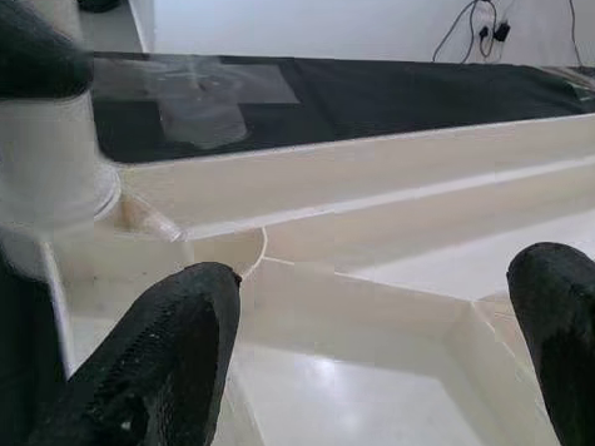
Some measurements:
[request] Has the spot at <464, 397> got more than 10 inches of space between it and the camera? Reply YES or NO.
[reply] NO
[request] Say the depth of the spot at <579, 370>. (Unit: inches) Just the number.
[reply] 2.8
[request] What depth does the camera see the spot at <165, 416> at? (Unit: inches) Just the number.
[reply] 2.7
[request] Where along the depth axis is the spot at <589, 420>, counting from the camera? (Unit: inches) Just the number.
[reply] 2.7
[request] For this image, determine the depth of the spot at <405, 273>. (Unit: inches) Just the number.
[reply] 10.3
